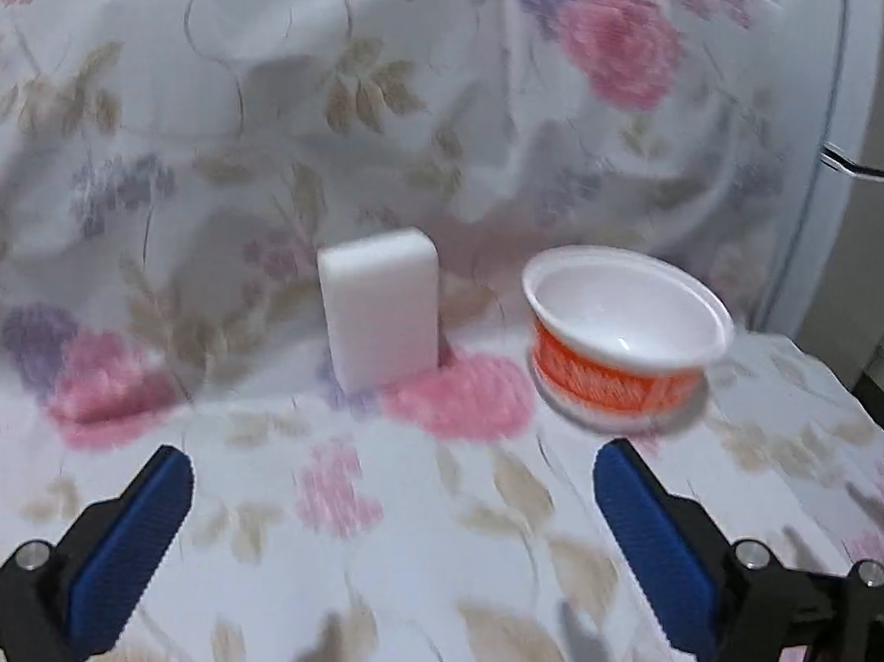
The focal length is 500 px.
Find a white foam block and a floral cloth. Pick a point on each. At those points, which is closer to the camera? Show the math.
White foam block: at (376, 283), depth ≈ 30.6 cm
Floral cloth: at (394, 611), depth ≈ 20.2 cm
Comparison: 20.2 < 30.6
Closer to the camera: floral cloth
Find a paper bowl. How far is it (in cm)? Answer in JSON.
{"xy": [630, 331], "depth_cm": 35.9}
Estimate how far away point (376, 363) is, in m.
0.332
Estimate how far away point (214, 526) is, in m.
0.241
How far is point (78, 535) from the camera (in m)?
0.070
